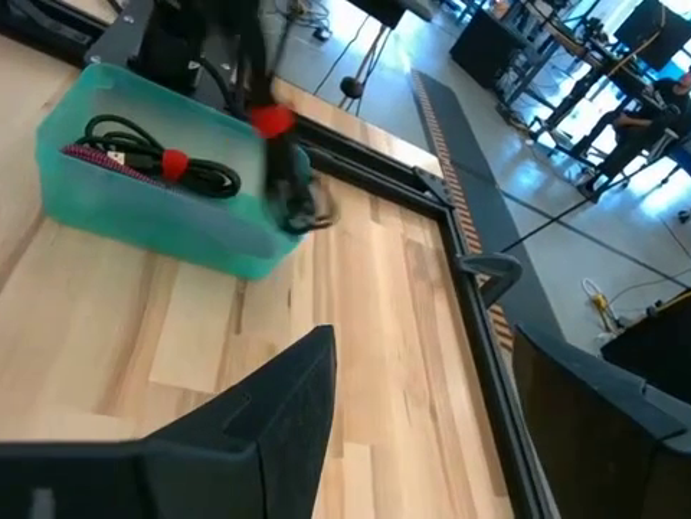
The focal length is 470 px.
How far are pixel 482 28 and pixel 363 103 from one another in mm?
2537

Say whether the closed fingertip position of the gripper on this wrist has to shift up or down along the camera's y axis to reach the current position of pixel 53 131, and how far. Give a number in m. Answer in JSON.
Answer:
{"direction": "up", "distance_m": 0.104}

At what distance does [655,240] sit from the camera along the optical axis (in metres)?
4.472

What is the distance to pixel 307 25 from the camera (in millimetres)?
3320

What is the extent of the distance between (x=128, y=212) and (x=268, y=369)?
0.302 metres

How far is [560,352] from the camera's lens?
8.5 centimetres

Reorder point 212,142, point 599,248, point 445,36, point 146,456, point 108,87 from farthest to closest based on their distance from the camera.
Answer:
point 445,36 > point 599,248 > point 212,142 > point 108,87 > point 146,456

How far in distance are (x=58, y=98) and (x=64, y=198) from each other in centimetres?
15.3

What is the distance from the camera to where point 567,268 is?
295.9cm

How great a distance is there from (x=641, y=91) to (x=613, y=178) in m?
0.803

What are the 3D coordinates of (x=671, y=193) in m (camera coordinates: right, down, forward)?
(3.771, -0.757, 5.012)

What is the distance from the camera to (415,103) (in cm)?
355.6

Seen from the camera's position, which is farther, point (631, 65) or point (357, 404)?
point (631, 65)

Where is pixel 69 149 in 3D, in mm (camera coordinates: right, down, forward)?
(-196, -79, 352)

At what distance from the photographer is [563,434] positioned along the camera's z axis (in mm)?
79

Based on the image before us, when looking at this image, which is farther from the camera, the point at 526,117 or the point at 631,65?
the point at 526,117

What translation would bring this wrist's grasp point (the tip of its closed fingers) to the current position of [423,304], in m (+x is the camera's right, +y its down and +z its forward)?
(0.065, 0.029, 0.385)

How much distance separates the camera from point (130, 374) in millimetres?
303

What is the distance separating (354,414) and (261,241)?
5.99 inches

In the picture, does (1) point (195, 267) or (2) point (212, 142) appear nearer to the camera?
(1) point (195, 267)

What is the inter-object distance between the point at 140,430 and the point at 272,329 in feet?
0.401

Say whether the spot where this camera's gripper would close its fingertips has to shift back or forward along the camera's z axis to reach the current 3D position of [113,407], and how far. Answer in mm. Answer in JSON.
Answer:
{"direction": "forward", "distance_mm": 178}

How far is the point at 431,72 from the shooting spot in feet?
14.106

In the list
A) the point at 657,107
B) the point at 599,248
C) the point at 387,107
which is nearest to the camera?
the point at 387,107

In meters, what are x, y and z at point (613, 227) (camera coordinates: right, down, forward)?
(2.459, -0.296, 4.026)

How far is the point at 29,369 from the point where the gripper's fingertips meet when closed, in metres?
0.266

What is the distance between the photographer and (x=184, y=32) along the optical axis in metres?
0.464
